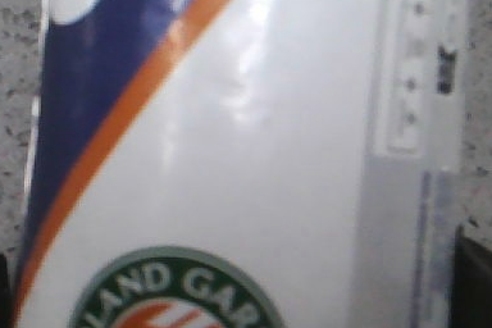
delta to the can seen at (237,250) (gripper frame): 0.0 centimeters to the right, 3.3 centimeters up and 3.9 centimeters back
